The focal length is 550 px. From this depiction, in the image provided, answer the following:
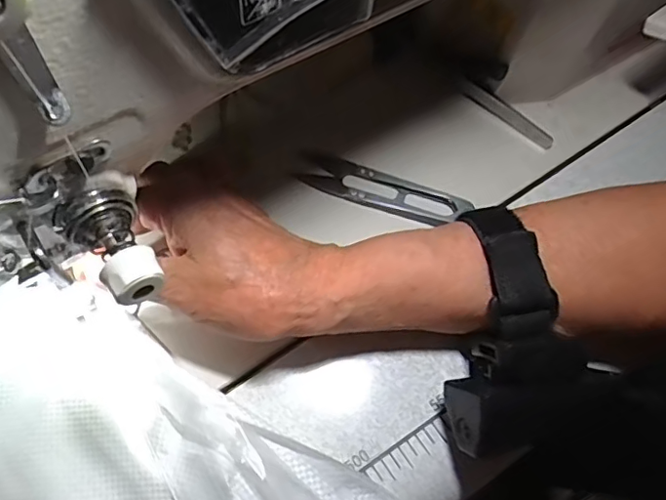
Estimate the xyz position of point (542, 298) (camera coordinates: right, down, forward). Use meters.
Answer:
(0.085, 0.020, 0.236)

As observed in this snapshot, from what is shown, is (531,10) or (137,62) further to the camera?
(531,10)

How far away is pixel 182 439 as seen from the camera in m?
0.242

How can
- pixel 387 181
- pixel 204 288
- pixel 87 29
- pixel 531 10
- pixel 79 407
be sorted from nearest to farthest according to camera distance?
1. pixel 87 29
2. pixel 204 288
3. pixel 79 407
4. pixel 531 10
5. pixel 387 181

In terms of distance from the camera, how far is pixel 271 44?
0.153 metres

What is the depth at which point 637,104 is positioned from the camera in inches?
13.59

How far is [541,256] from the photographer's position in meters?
0.242

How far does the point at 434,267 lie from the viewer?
0.240 meters

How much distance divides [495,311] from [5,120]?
0.195 meters

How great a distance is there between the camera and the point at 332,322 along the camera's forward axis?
0.782ft

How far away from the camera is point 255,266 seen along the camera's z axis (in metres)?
0.227

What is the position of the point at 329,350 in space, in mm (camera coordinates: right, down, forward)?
(-3, 51, 279)

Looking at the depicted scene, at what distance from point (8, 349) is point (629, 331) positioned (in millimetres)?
294

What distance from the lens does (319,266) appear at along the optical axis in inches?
9.34

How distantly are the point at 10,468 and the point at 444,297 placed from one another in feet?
0.698

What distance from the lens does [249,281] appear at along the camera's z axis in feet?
0.736

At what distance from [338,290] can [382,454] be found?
86mm

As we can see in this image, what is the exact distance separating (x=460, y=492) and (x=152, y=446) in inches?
5.80

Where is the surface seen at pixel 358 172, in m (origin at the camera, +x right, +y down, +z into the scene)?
(0.013, -0.044, 0.320)

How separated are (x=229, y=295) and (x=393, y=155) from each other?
175 mm

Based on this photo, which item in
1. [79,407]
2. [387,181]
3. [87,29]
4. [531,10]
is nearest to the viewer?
[87,29]

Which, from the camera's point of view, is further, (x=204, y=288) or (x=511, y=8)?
(x=511, y=8)

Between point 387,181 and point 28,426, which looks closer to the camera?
point 28,426
